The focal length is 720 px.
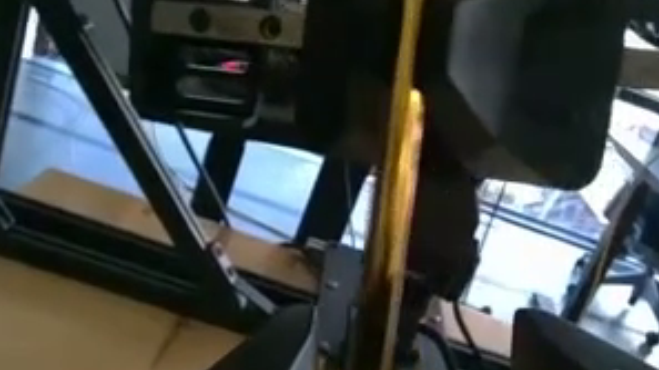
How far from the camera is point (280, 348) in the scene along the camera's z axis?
0.088 metres

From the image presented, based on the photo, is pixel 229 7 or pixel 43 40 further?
pixel 43 40

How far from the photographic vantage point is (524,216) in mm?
3532

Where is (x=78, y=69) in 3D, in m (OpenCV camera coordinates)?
(-0.184, -0.085, 0.543)

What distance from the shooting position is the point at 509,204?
3541 mm

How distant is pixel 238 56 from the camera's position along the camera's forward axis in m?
0.206

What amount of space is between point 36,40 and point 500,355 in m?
0.482

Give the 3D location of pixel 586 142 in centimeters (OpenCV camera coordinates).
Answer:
(5.9, -1.0, 16.2)

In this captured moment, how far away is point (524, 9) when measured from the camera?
14.5 cm

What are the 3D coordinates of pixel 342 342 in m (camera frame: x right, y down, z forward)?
(0.012, 0.131, 0.598)

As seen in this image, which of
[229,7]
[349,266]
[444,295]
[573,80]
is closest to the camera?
[573,80]

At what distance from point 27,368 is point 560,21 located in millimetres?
439

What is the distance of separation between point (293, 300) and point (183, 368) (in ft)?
0.473

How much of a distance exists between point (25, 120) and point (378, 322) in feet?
1.806

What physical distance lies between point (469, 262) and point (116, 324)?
0.278 metres

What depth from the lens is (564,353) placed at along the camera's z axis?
8.5 centimetres

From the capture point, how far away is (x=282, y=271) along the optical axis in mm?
710

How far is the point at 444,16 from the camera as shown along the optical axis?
0.354 ft

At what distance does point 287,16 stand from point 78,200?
54.4 cm

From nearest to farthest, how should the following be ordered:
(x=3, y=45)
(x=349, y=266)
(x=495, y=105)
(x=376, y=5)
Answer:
(x=376, y=5)
(x=495, y=105)
(x=3, y=45)
(x=349, y=266)

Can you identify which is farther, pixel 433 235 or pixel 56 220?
pixel 56 220

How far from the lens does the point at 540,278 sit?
315.2 cm
